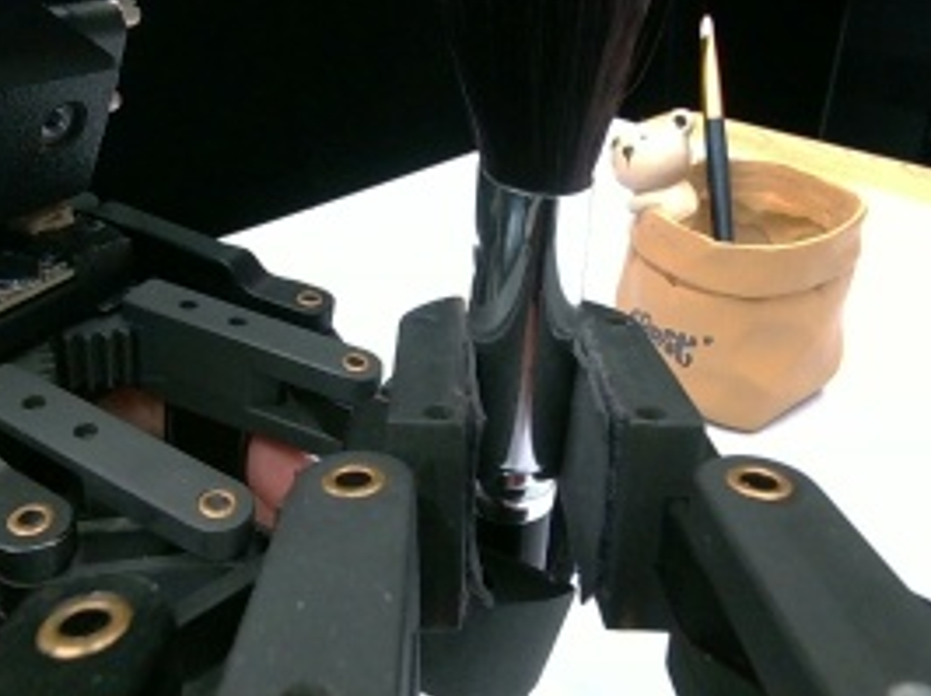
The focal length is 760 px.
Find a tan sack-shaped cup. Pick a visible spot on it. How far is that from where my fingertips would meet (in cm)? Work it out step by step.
Where the fingertips would meet: at (506, 379), depth ≈ 11.2 cm
Tan sack-shaped cup: at (733, 306), depth ≈ 25.1 cm
Forward = object depth - fingertip depth = 25.1 - 11.2 = 13.9 cm
Right of the fingertips ≈ 8.6 cm
Down from the fingertips ≈ -1.6 cm
Distance = sqrt(forward^2 + right^2 + down^2) = sqrt(13.9^2 + 8.6^2 + (-1.6)^2) = 16.4 cm
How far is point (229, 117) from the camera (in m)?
0.98
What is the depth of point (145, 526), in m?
0.10
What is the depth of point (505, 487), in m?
0.09
